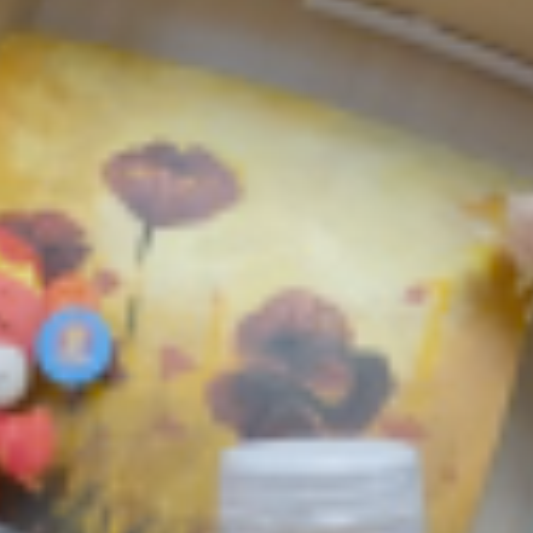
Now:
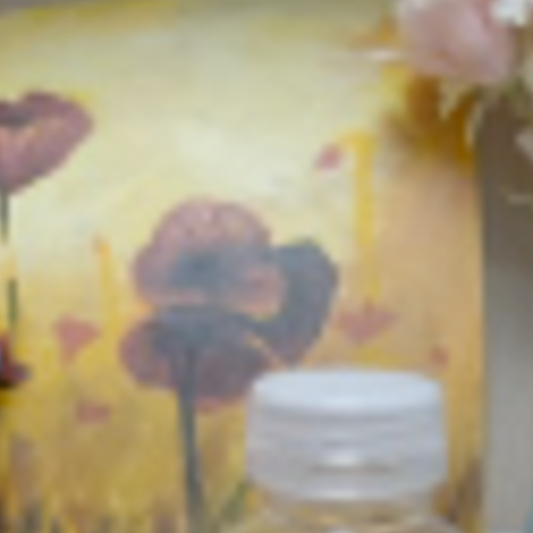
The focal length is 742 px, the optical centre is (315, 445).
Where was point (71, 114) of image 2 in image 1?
[226, 180]
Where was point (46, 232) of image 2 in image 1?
[176, 270]
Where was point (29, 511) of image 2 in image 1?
[89, 488]
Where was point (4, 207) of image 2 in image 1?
[147, 236]
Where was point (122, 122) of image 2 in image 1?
[264, 204]
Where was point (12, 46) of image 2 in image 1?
[193, 101]
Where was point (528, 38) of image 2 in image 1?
out of view
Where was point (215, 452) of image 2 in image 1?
hidden
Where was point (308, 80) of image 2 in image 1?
[420, 225]
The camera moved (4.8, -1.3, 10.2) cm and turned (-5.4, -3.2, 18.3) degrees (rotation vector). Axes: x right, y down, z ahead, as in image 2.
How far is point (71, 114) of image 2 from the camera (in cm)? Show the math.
Match in image 1: (226, 180)
Lens distortion: too large to triangulate
Estimated depth ≈ 41.6 cm
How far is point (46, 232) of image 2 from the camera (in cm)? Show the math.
Match in image 1: (176, 270)
Lens distortion: too large to triangulate
Estimated depth ≈ 41.6 cm
